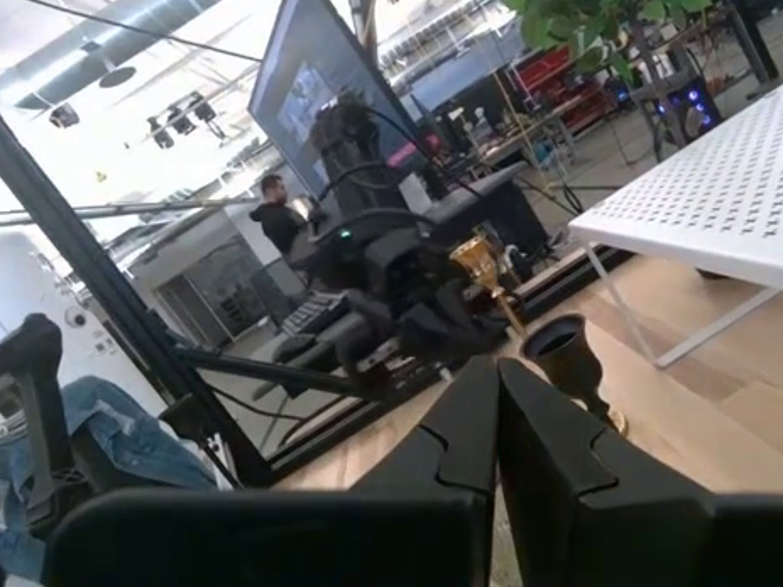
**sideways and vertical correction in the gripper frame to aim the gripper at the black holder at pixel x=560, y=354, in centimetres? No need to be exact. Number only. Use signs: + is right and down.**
+4, +6

